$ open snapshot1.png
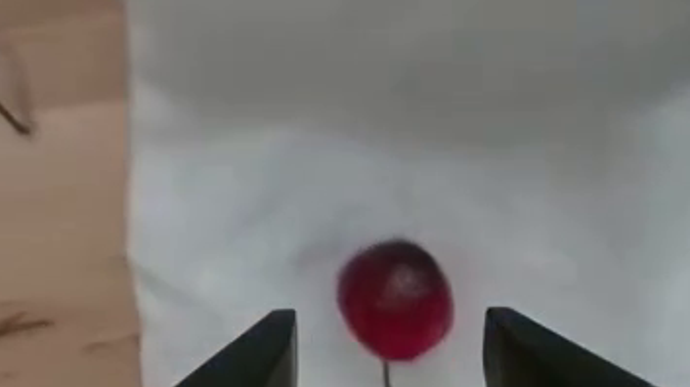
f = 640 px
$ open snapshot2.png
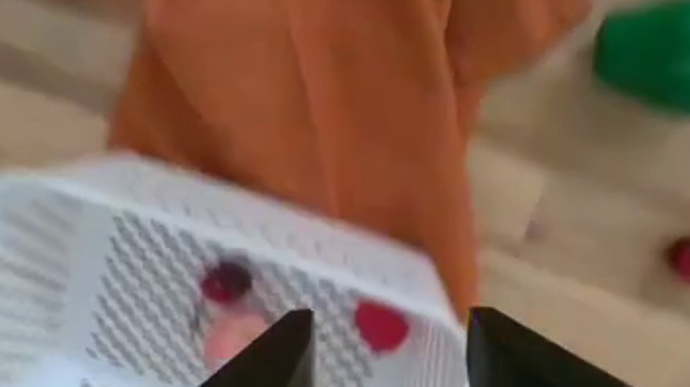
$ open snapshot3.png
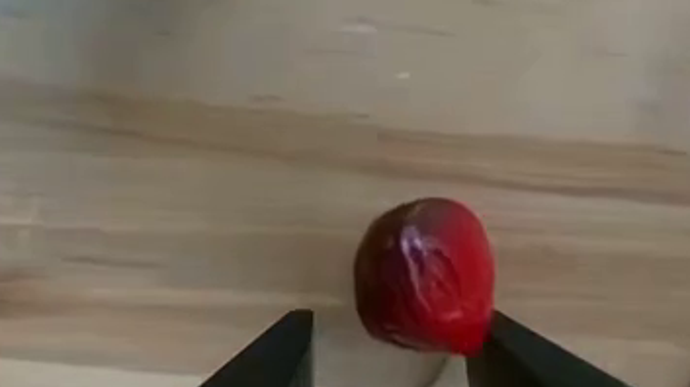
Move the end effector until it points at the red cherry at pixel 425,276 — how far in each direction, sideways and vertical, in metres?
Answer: right by 0.002 metres / up by 0.016 metres
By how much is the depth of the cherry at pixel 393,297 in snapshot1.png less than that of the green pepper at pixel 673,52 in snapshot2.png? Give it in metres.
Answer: 0.112 metres
